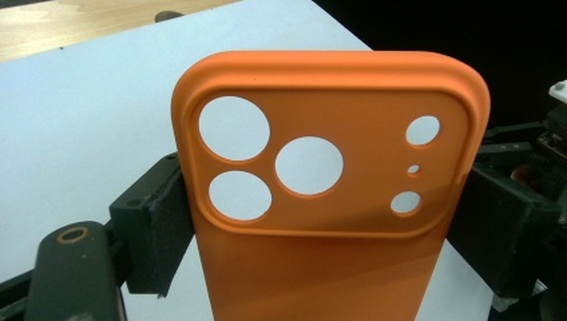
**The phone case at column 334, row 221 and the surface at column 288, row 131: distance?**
3.0 centimetres

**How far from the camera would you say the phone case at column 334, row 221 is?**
8.3 centimetres

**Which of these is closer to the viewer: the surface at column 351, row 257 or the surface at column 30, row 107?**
The surface at column 351, row 257

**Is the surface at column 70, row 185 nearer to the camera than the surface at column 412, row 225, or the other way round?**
The surface at column 412, row 225

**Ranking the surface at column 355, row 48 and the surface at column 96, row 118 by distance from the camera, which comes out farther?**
The surface at column 355, row 48

